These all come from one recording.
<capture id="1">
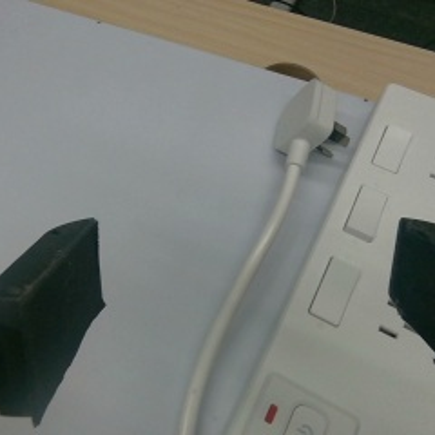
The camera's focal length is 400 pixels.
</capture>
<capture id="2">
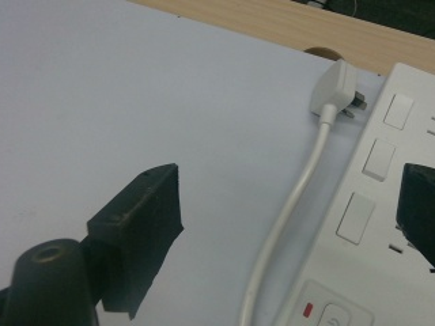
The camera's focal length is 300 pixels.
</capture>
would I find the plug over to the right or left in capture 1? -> Right
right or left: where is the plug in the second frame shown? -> Right
